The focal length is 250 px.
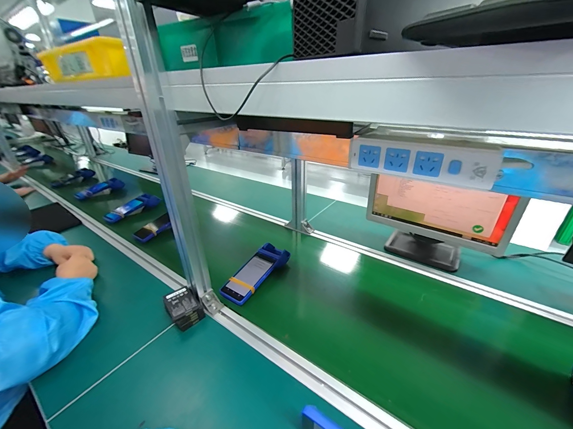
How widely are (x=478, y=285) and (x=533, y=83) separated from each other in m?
0.705

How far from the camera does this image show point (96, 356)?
20.32 inches

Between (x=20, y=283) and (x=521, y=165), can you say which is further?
(x=20, y=283)

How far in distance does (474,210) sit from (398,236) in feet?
0.828

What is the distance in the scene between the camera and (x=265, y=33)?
39.2 centimetres

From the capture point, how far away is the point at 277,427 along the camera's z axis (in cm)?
41.1

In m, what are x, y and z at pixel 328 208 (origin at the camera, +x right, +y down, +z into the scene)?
(0.183, -0.024, 1.092)

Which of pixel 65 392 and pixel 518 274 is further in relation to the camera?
pixel 518 274

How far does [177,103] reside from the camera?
1.443 feet

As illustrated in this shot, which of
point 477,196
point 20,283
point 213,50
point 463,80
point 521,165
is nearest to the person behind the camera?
point 463,80

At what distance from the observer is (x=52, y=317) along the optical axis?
1.677 ft

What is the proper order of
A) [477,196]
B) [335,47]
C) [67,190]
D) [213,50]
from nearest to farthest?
[335,47] < [213,50] < [477,196] < [67,190]

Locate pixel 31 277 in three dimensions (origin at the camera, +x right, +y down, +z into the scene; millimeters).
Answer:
(-756, 186, 741)

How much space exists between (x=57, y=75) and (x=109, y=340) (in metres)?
0.786

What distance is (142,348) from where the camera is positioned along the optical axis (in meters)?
0.532

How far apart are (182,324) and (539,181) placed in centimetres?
66.5

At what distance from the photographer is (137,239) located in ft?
2.959

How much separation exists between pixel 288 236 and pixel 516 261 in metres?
0.719

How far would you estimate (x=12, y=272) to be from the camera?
77.0 cm

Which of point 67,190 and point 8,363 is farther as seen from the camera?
point 67,190

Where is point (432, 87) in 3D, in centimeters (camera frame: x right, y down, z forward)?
(12.8, -11.2, 22.0)

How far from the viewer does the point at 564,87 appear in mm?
173

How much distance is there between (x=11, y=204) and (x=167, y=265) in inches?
20.67
